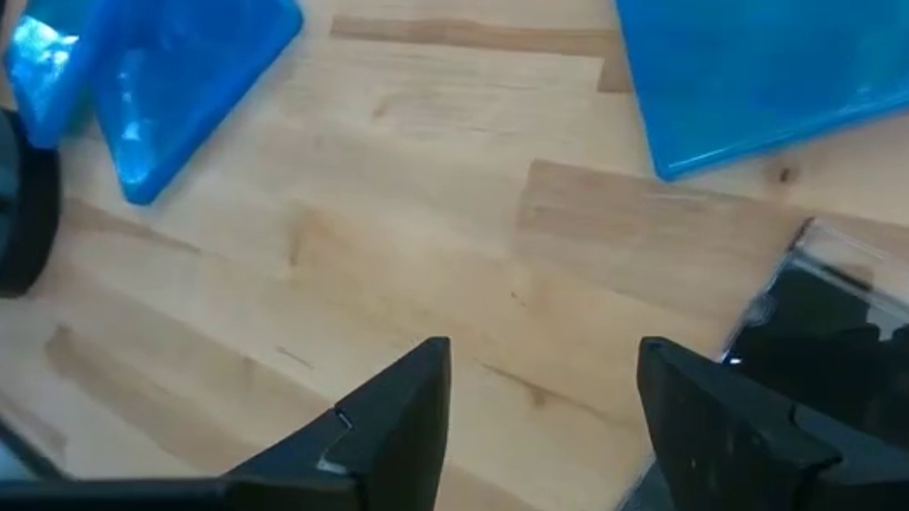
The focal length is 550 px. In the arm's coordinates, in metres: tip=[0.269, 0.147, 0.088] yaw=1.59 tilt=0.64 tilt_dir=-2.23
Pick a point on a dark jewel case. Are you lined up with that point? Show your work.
Dark jewel case: at (861, 368)
Where the gripper would land if lowered vertically: (678, 335)
Offset right in the picture: about 0.056 m
Offset up in the picture: about -0.008 m
Picture right, in the arm's axes = (cos(yaw), sin(yaw)) = (cos(1.59), sin(1.59)) = (-0.019, 1.000)
Picture up, in the arm's axes = (-sin(yaw), cos(yaw)) = (-1.000, -0.019)
Move = offset right * picture right + offset up * picture up = 0.056 * (-0.019, 1.000) + (-0.008) * (-1.000, -0.019) = (0.007, 0.056) m
Goal = tip + move = (0.269, 0.147) + (0.007, 0.056) = (0.276, 0.203) m
Length of the move = sqrt(0.007^2 + 0.056^2) = 0.056 m
Lined up (within 0.02 m)? 0.056 >= 0.02, so no
